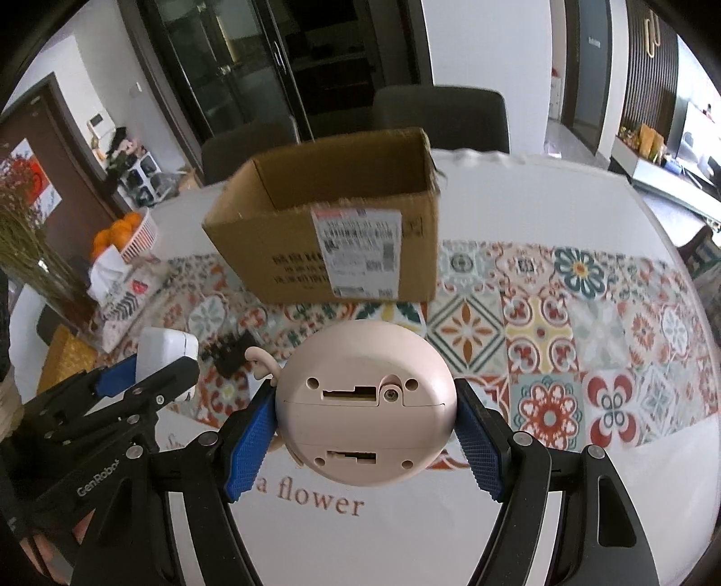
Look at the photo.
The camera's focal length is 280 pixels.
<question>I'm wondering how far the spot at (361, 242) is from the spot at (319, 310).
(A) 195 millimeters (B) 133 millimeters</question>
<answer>B</answer>
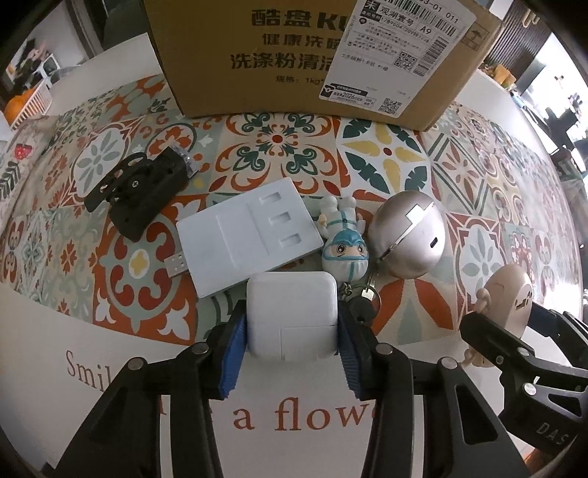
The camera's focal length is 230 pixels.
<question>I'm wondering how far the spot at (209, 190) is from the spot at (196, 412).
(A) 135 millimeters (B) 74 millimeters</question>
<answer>A</answer>
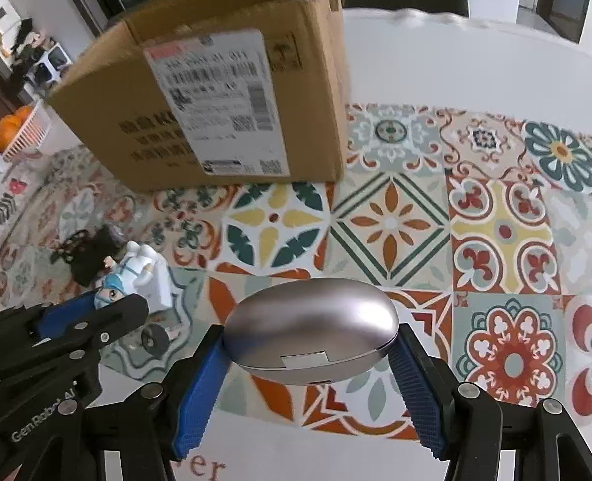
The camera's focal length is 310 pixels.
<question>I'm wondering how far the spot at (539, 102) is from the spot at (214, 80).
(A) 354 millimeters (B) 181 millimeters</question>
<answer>A</answer>
